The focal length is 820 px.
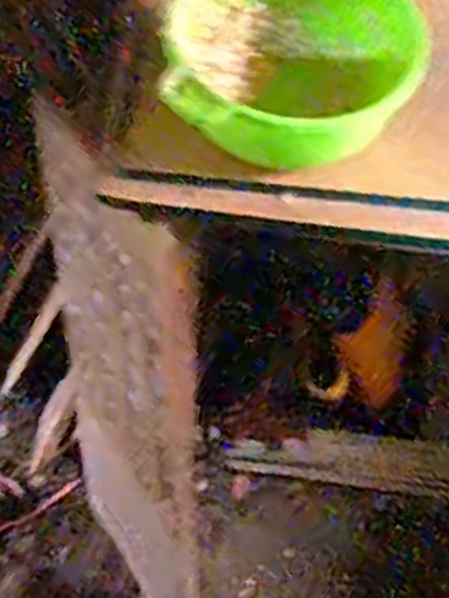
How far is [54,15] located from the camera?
4.831 ft

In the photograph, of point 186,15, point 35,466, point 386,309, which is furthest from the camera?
point 35,466

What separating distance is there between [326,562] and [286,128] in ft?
2.789

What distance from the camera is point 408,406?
1313mm

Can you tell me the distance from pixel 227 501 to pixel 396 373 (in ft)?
1.134

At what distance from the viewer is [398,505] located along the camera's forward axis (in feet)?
4.231

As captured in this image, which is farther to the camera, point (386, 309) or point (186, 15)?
point (386, 309)

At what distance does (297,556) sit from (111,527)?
0.311 m

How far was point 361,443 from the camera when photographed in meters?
1.325

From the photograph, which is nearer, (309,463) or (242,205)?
(242,205)

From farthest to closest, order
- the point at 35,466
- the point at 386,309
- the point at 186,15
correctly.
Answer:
the point at 35,466
the point at 386,309
the point at 186,15

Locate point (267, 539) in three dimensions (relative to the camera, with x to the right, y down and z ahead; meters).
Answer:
(0.069, 0.387, 1.323)

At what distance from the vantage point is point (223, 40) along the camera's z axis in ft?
2.467

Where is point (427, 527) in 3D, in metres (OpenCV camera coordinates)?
(0.316, 0.354, 1.268)

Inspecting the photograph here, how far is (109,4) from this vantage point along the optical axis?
147.9 centimetres

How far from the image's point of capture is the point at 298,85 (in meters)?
0.780

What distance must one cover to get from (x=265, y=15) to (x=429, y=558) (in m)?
0.854

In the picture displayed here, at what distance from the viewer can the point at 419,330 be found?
1291 mm

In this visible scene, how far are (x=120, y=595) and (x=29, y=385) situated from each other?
0.436 metres

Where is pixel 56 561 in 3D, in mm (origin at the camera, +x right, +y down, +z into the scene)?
(-277, 434, 1368)

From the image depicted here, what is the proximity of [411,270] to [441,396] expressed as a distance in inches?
8.54

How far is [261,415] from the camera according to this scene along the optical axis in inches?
53.03
